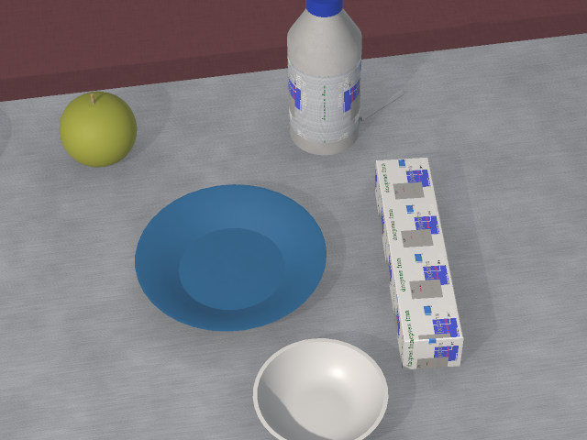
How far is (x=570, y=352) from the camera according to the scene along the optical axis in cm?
96.1

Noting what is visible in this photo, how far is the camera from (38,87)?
2400 millimetres

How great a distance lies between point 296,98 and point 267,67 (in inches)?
54.02

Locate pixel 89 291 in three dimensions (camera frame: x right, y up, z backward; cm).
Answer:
(-15.9, -5.6, -100.8)

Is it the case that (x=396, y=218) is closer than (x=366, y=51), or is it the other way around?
(x=396, y=218)

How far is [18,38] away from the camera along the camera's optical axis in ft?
8.185

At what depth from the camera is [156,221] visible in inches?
40.50

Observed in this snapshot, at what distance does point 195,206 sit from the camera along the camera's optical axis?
1044 millimetres

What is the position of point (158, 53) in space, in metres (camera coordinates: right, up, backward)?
(-0.258, 0.317, -2.457)

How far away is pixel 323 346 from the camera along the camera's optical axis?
93.9 centimetres

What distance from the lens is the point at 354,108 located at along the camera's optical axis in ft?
3.539

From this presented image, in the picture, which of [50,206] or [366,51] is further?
[366,51]

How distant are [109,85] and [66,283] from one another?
1.428 metres

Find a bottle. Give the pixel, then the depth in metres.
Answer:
(324, 78), 1.036 metres

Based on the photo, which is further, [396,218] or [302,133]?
[302,133]

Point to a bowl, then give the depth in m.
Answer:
[320,391], 0.937 m

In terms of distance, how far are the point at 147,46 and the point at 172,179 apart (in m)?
1.428

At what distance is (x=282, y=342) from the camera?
3.189 feet

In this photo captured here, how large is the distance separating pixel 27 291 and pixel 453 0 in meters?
1.697
